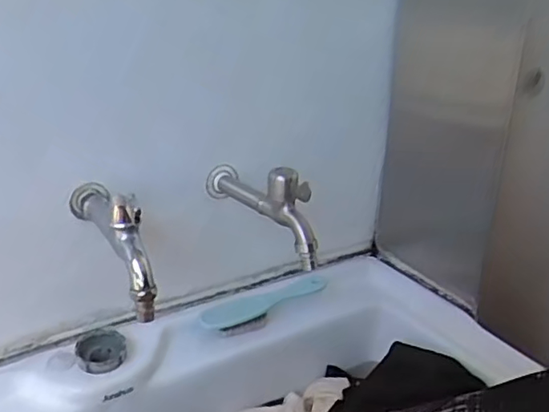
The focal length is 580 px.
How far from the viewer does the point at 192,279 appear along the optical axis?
69.3 cm

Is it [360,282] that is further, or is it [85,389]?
[360,282]

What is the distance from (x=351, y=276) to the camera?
778mm

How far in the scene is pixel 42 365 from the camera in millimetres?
572

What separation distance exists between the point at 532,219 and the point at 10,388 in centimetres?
71.9

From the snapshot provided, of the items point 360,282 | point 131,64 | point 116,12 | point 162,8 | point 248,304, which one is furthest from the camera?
point 360,282

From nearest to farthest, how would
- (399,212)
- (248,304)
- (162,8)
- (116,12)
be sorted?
(162,8)
(116,12)
(248,304)
(399,212)

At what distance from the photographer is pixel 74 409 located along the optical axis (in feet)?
1.84

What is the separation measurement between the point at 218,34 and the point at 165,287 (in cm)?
31.1

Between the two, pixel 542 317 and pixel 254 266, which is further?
pixel 542 317

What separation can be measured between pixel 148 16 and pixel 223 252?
0.30m

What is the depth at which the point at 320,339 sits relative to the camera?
0.71 m

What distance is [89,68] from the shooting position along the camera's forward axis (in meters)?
0.65

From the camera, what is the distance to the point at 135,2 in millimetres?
508

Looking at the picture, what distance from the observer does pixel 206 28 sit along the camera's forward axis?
1.644 ft

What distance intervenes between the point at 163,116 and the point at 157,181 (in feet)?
0.53

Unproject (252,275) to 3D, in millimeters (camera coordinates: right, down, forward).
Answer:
(-27, 88, 737)

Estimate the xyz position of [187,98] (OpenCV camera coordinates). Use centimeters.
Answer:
(-9.8, -12.2, 65.9)

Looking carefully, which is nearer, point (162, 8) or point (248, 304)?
point (162, 8)

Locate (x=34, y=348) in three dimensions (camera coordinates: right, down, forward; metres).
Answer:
(-0.251, 0.148, 0.605)

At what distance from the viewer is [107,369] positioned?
589 mm

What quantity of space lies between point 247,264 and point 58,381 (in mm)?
258

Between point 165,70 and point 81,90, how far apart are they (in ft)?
0.47
